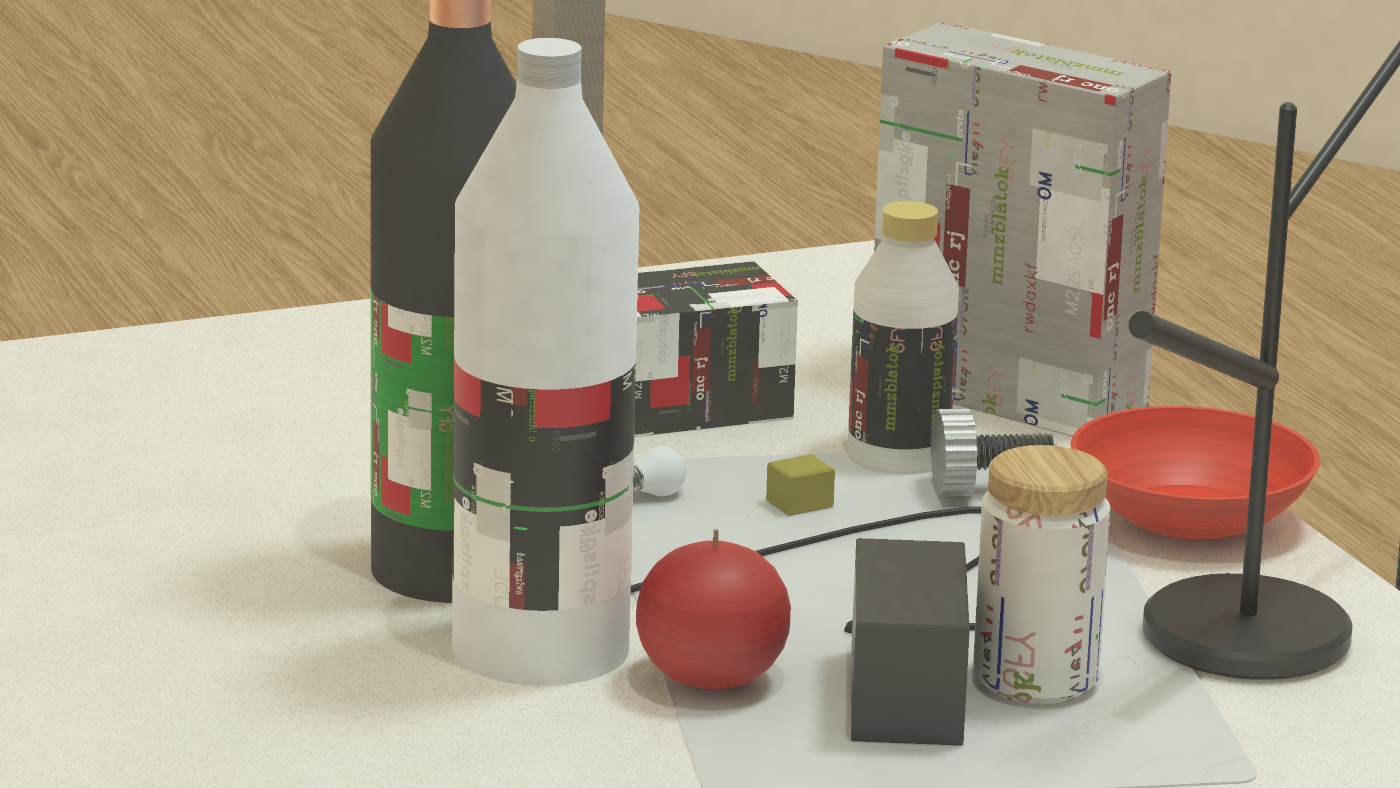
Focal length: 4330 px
depth to the box @ x=713, y=348 = 2.4 m.
depth reading for the block @ x=800, y=484 = 2.3 m.
the box @ x=713, y=348 to the bolt @ x=968, y=450 straight line = 0.2 m.
distant one of point x=1172, y=196, the bolt @ x=968, y=450 = Point x=1172, y=196.
point x=876, y=486 z distance from camera = 2.4 m.
